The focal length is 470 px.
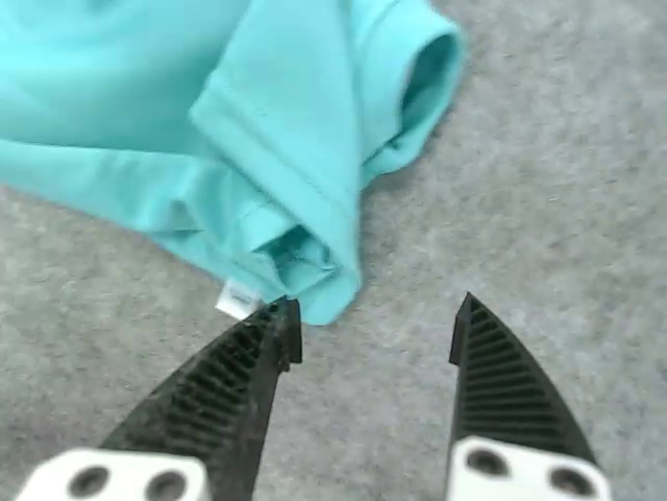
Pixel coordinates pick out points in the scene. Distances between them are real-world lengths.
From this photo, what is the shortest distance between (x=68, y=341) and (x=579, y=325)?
9.67 inches

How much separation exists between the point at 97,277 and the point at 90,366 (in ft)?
0.157

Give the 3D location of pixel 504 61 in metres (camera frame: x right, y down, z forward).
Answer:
(0.070, -0.073, 0.188)

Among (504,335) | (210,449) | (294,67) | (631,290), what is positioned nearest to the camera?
(210,449)

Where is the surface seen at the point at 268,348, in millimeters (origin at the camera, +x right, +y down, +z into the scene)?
(-14, 24, 112)

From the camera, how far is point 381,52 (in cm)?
17.1

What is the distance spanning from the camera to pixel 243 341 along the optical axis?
0.114 metres

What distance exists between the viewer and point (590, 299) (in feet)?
0.703

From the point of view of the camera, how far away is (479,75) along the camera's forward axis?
0.190 meters

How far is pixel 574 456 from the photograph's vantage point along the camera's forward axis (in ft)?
0.255

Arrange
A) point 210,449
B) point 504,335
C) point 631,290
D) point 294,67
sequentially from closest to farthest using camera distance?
point 210,449 < point 504,335 < point 294,67 < point 631,290

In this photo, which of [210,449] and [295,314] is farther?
[295,314]

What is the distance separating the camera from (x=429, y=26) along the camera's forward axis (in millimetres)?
168

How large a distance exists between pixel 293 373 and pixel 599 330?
14.4 centimetres

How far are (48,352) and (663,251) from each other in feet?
0.961

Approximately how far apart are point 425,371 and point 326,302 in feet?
0.204

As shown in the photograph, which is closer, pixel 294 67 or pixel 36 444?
pixel 294 67

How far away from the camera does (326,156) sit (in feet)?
0.569

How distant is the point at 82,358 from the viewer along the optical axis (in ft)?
0.779

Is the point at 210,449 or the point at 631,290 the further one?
the point at 631,290

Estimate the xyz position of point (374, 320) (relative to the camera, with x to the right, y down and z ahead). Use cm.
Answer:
(2.2, 3.5, 22.1)

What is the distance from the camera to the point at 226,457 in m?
0.081

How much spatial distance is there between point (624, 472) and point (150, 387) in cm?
24.5
